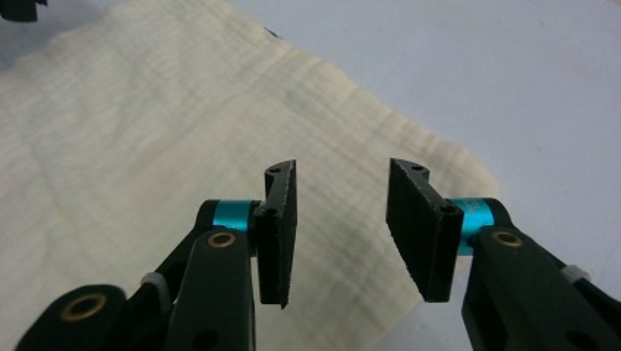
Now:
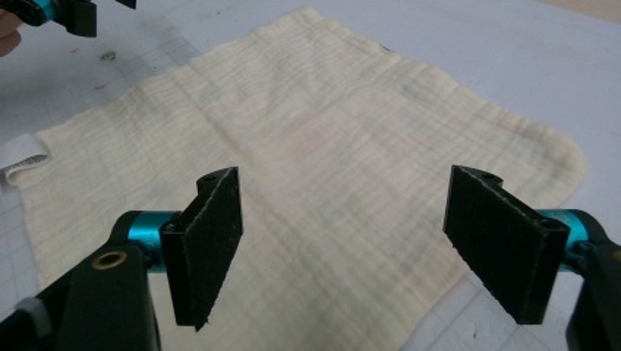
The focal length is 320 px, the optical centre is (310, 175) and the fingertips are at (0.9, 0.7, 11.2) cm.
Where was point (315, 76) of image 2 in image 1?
[178, 82]
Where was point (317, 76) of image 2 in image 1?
[180, 82]
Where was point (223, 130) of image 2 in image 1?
[48, 176]
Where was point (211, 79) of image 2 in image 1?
[45, 90]
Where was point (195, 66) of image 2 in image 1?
[24, 70]
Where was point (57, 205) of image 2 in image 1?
out of view
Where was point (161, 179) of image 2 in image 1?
out of view
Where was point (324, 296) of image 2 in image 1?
out of view
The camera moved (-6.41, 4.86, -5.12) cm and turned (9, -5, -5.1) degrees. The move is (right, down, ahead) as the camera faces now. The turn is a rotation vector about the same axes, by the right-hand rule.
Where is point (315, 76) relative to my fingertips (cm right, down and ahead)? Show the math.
In image 1: (178, 82)
Lens distortion: small
With the camera's turn undone = (178, 82) rotated by (-9, 5, 5.1) degrees = (219, 127)
Shift in x = 219 − 315 = -96 px
Pixels from centre = 219 − 310 = -91 px
Depth = (focal length × move right − pixels from centre × move ahead) / shift = (320 × (-6.41) − (-91) × (-5.12)) / (-96) = (-2051.2 − 465.92) / (-96) = -2517.12 / (-96) = 26.2 cm
Right of the camera = (x − centre x) × depth / focal length = (315 − 310) × 26.2 / 320 = 0.4 cm
Down from the camera = (y − centre y) × depth / focal length = (76 − 175) × 26.2 / 320 = -8.1 cm
From the fingertips = (right, down, depth) − fingertips = (0.4, -8.1, 26.2) − (0.9, 0.7, 11.2) = (-0.5, -8.8, 15.0) cm
Between the fingers? no
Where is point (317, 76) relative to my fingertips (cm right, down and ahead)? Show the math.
In image 1: (180, 82)
Lens distortion: small
With the camera's turn undone = (180, 82) rotated by (-9, 5, 5.1) degrees = (221, 127)
Shift in x = 221 − 317 = -96 px
Pixels from centre = 221 − 310 = -89 px
Depth = (focal length × move right − pixels from centre × move ahead) / shift = (320 × (-6.41) − (-89) × (-5.12)) / (-96) = (-2051.2 − 455.68) / (-96) = -2506.88 / (-96) = 26.1 cm
Right of the camera = (x − centre x) × depth / focal length = (317 − 310) × 26.1 / 320 = 0.6 cm
Down from the camera = (y − centre y) × depth / focal length = (76 − 175) × 26.1 / 320 = -8.1 cm
From the fingertips = (right, down, depth) − fingertips = (0.6, -8.1, 26.1) − (0.9, 0.7, 11.2) = (-0.3, -8.8, 14.9) cm
Between the fingers? no
